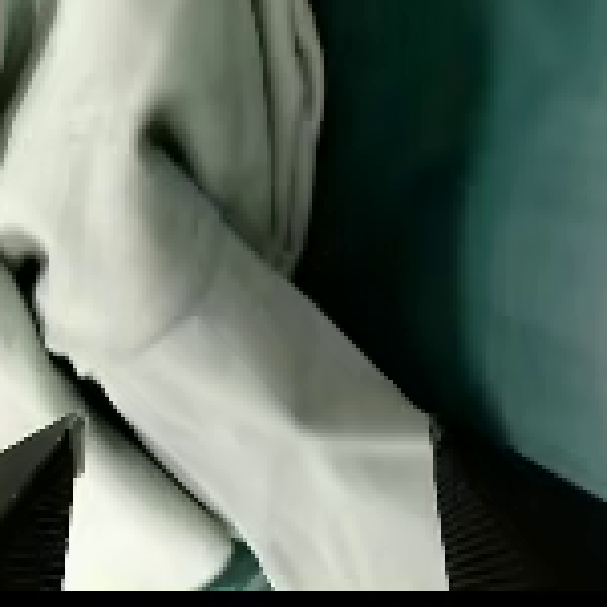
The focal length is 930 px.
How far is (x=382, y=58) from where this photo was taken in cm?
19.8

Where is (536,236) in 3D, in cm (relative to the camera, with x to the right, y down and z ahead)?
(4.4, -1.3, 18.4)

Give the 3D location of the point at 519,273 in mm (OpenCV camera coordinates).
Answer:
(42, -6, 189)

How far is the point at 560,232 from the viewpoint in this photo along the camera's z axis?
7.13 inches

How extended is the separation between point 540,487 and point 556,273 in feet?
0.19

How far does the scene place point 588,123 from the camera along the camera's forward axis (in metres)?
0.17

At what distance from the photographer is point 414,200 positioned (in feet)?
0.66

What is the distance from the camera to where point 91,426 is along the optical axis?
0.20 meters

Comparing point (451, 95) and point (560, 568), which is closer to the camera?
point (560, 568)

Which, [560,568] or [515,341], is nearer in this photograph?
[560,568]

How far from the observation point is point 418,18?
19.0 cm

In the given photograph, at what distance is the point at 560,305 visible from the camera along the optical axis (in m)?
0.18

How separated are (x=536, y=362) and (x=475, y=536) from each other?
1.98 inches

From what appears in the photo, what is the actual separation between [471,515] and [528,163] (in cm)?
6.9

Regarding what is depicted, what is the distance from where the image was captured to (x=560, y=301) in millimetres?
184

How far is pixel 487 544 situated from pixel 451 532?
20 millimetres

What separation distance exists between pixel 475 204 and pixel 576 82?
31mm

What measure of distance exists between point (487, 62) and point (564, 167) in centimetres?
2.5

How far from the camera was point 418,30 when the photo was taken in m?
0.19

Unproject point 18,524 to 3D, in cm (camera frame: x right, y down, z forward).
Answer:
(-4.1, 3.2, 13.0)
